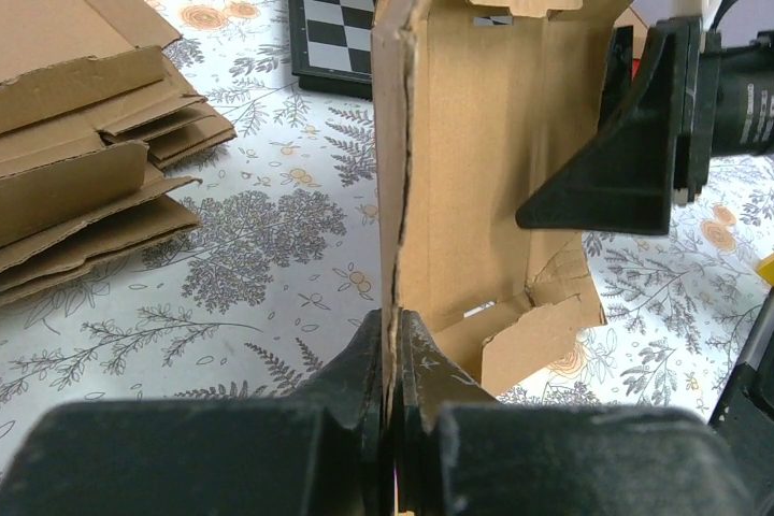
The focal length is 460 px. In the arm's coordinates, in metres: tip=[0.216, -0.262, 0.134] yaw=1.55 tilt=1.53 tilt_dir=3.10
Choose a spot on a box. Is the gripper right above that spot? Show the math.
Box: at (487, 88)
Spot straight below the gripper: (332, 435)
Gap right in the image ≈ 0.042 m
Gap up in the image ≈ 0.132 m
Image right, in the arm's axes = (cos(yaw), sin(yaw)) = (cos(1.55), sin(1.55)) = (0.021, 1.000)
Image up, in the arm's axes = (-sin(yaw), cos(yaw)) = (-1.000, 0.021)
Move = gap right * image right + gap up * image up = 0.042 * (0.021, 1.000) + 0.132 * (-1.000, 0.021) = (-0.131, 0.045) m
Target = tip + move = (0.216, -0.262) + (-0.131, 0.045) = (0.085, -0.217) m
Distance to move = sqrt((-0.131)^2 + 0.045^2) = 0.139 m
Lined up (within 0.02 m)? 0.139 >= 0.02, so no
